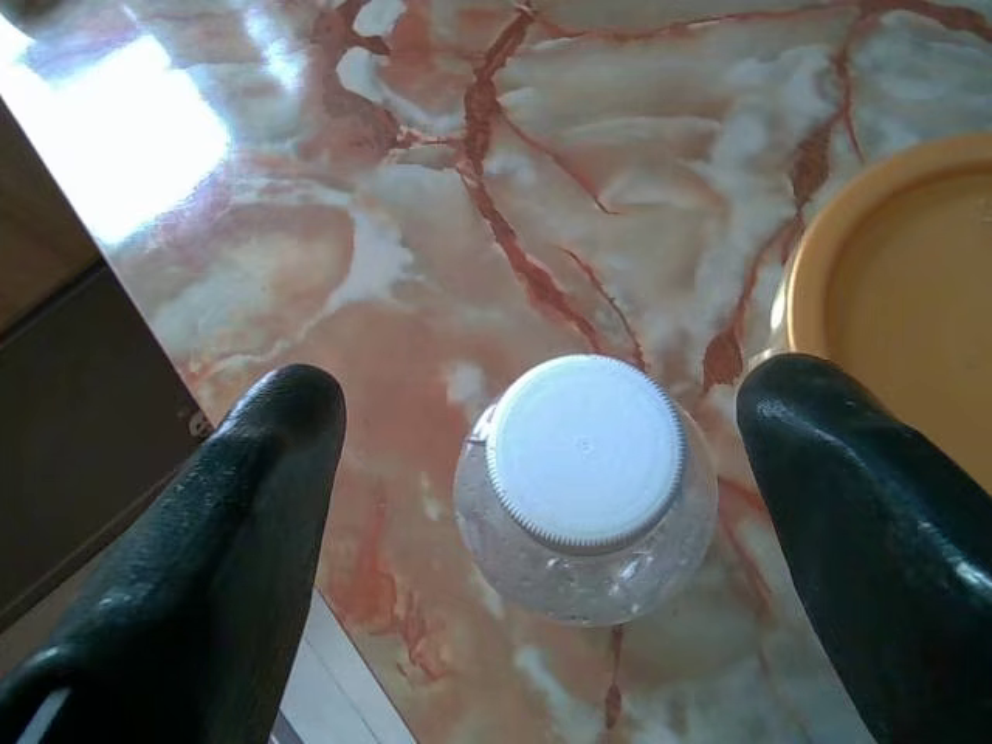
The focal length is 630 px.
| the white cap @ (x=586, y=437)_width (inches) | 1 |
